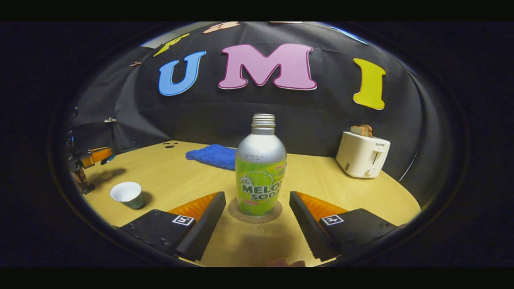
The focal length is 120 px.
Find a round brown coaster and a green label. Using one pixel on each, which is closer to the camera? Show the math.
Round brown coaster: pixel (255, 220), depth: about 16.7 cm
Green label: pixel (259, 177), depth: about 13.9 cm
Compare the depths: 13.9 < 16.7
Closer: green label
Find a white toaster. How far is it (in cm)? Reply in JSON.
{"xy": [352, 157], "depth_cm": 28.0}
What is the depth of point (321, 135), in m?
0.418
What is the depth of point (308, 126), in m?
0.413
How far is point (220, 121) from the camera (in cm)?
47.1
